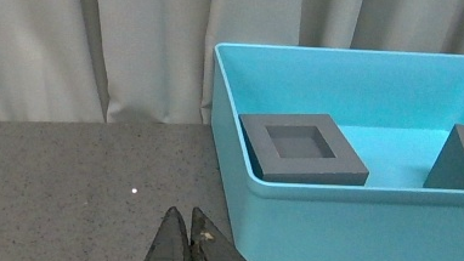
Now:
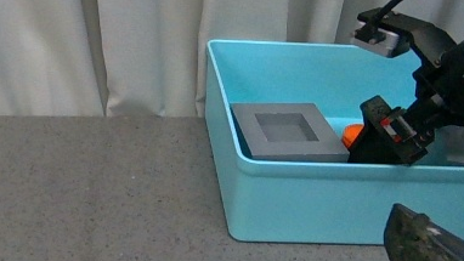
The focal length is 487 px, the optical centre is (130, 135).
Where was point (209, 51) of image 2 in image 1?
[217, 56]
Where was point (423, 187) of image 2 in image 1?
[450, 212]
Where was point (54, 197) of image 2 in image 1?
[49, 212]
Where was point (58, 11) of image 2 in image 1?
[56, 12]
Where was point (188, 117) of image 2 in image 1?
[193, 124]
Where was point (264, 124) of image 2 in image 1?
[275, 137]
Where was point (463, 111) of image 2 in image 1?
moved
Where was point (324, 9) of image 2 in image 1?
[340, 12]
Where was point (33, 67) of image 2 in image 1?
[29, 70]
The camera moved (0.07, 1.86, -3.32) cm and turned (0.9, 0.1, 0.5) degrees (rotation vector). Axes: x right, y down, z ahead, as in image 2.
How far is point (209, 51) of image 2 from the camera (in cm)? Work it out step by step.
In image 1: (217, 56)
Lens distortion: small
With the camera's turn undone = (217, 56) rotated by (-0.9, -0.1, -0.5) degrees = (215, 63)
Disparity in y = 63 - 51 = 12 px
Pixels from centre = 63 - 135 = -72 px
Depth = (focal length · move down - pixels from centre · move ahead) / disparity = (487 · 1.86 - (-72) · (-3.32)) / 12 = (905.82 - 239.04) / 12 = 666.78 / 12 = 55.6 cm
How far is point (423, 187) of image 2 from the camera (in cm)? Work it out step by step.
In image 1: (450, 212)
Lens distortion: small
With the camera's turn undone = (450, 212) rotated by (-0.9, -0.1, -0.5) degrees = (450, 217)
Disparity in y = 217 - 187 = 30 px
Pixels from centre = 217 - 135 = 82 px
Depth = (focal length · move down - pixels from centre · move ahead) / disparity = (487 · 1.86 - 82 · (-3.32)) / 30 = (905.82 - (-272.24)) / 30 = 1178.06 / 30 = 39.3 cm
